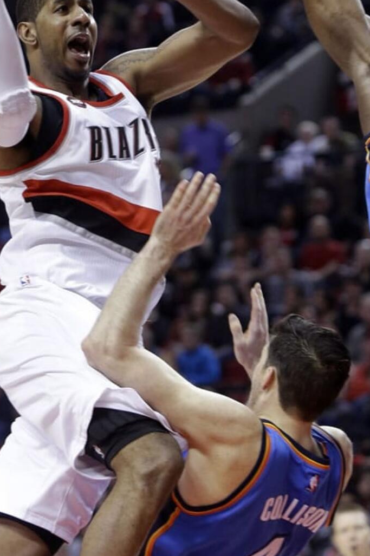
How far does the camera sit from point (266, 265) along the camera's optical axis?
13854 mm

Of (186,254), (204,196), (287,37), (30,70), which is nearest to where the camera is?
(204,196)

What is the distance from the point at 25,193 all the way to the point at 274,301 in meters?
8.50

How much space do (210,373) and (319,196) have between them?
98.6 inches

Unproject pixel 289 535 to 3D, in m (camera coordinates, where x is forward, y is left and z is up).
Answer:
(4.91, -0.34, -0.85)

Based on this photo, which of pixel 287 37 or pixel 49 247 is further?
pixel 287 37

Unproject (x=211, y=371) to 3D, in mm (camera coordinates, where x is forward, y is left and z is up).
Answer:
(12905, -227, -812)

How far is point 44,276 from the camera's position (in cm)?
499

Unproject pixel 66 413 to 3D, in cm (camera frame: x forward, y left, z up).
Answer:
(470, 38, -43)

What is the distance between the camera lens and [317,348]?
493 centimetres

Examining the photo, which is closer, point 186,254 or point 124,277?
point 124,277

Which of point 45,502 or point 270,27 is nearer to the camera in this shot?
point 45,502

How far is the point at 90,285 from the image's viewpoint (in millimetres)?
5011

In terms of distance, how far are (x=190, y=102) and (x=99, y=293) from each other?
13.1m

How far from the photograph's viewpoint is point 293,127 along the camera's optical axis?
16.4m

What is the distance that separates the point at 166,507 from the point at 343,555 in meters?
3.58

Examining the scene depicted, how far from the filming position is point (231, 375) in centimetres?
1314

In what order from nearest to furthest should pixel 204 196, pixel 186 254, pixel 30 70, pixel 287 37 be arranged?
pixel 204 196
pixel 30 70
pixel 186 254
pixel 287 37

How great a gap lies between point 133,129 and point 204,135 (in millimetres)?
10733

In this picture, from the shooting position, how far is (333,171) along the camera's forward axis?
48.2 feet

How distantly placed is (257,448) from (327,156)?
10359mm

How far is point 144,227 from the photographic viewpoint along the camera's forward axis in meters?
5.17

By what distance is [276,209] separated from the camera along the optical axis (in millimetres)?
15479
